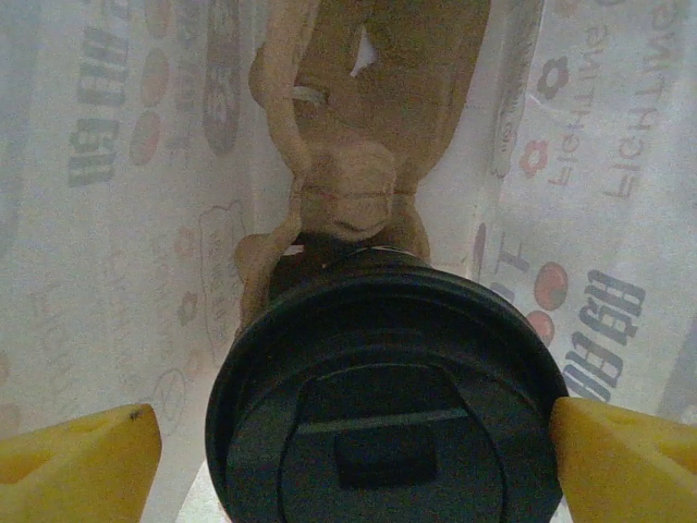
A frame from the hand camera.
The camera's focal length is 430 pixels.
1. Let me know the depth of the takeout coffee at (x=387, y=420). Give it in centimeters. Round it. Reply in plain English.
The z-distance from the camera to the takeout coffee at (x=387, y=420) is 8 cm.
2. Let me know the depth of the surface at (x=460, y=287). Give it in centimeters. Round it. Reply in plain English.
The z-distance from the camera to the surface at (x=460, y=287) is 10 cm.
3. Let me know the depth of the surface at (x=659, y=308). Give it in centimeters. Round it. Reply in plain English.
The z-distance from the camera to the surface at (x=659, y=308) is 15 cm.
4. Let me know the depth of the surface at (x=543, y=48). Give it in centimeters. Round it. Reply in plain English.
The z-distance from the camera to the surface at (x=543, y=48) is 19 cm.
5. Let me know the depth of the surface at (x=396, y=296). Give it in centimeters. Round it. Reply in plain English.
The z-distance from the camera to the surface at (x=396, y=296) is 10 cm.
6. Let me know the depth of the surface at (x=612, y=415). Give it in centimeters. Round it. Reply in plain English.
The z-distance from the camera to the surface at (x=612, y=415) is 8 cm.
